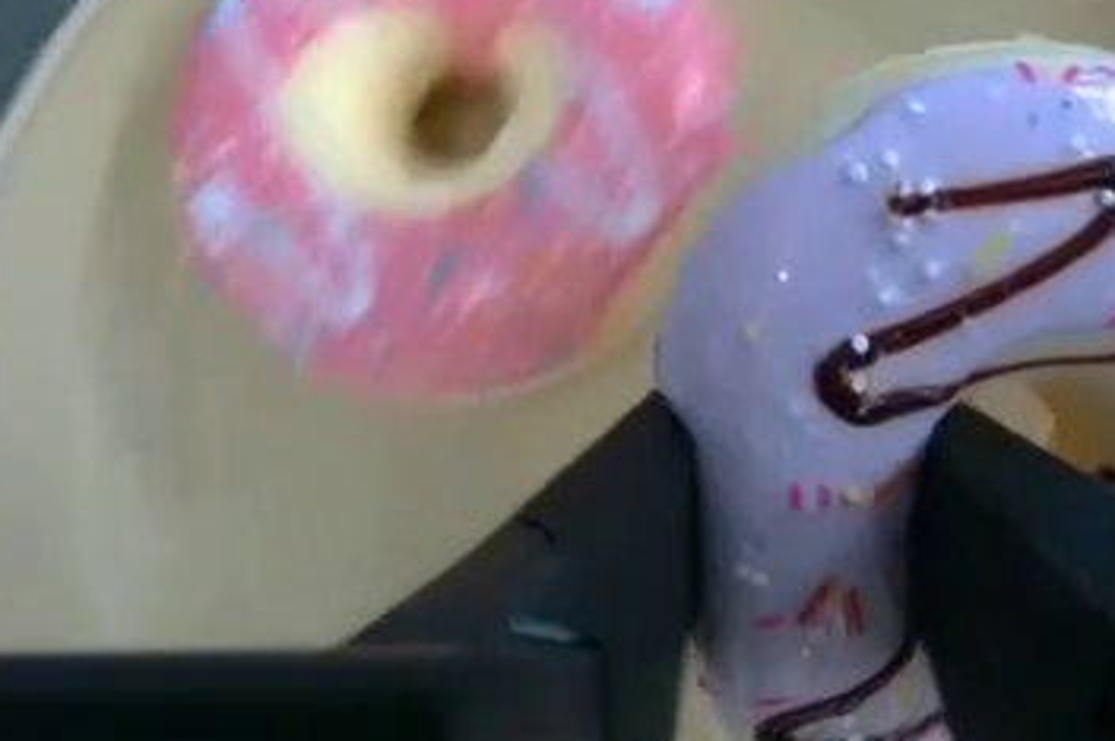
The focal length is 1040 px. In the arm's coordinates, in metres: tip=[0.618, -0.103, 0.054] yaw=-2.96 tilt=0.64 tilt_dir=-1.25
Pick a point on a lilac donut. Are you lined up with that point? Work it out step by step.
Lilac donut: at (1050, 204)
Where the gripper would land, going straight down: (815, 438)
Error right in the picture: about 0.020 m
Error up in the picture: about 0.016 m
Picture right, in the arm's axes = (cos(yaw), sin(yaw)) = (cos(-2.96), sin(-2.96)) = (-0.984, -0.181)
Picture up, in the arm's axes = (-sin(yaw), cos(yaw)) = (0.181, -0.984)
Move = error right * picture right + error up * picture up = 0.020 * (-0.984, -0.181) + 0.016 * (0.181, -0.984) = (-0.017, -0.019) m
Target = tip + move = (0.618, -0.103) + (-0.017, -0.019) = (0.601, -0.122) m
Length of the move = sqrt((-0.017)^2 + (-0.019)^2) = 0.025 m
Lined up (within 0.02 m)? 0.025 >= 0.02, so no
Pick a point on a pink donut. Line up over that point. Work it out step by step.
Pink donut: at (429, 283)
Where the gripper would land, going straight down: (815, 438)
Error right in the picture: about -0.048 m
Error up in the picture: about 0.021 m
Picture right, in the arm's axes = (cos(yaw), sin(yaw)) = (cos(-2.96), sin(-2.96)) = (-0.984, -0.181)
Picture up, in the arm's axes = (-sin(yaw), cos(yaw)) = (0.181, -0.984)
Move = error right * picture right + error up * picture up = -0.048 * (-0.984, -0.181) + 0.021 * (0.181, -0.984) = (0.051, -0.012) m
Target = tip + move = (0.618, -0.103) + (0.051, -0.012) = (0.669, -0.115) m
Length of the move = sqrt(0.051^2 + (-0.012)^2) = 0.052 m
Lined up before moving (within 0.02 m)? 0.052 >= 0.02, so no
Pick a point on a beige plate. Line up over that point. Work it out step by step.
Beige plate: at (169, 501)
Where the gripper would land, going straight down: (815, 438)
Error right in the picture: about -0.094 m
Error up in the picture: about -0.004 m
Picture right, in the arm's axes = (cos(yaw), sin(yaw)) = (cos(-2.96), sin(-2.96)) = (-0.984, -0.181)
Picture up, in the arm's axes = (-sin(yaw), cos(yaw)) = (0.181, -0.984)
Move = error right * picture right + error up * picture up = -0.094 * (-0.984, -0.181) + (-0.004) * (0.181, -0.984) = (0.092, 0.021) m
Target = tip + move = (0.618, -0.103) + (0.092, 0.021) = (0.710, -0.082) m
Length of the move = sqrt(0.092^2 + 0.021^2) = 0.094 m
Lined up before moving (within 0.02 m)? 0.094 >= 0.02, so no
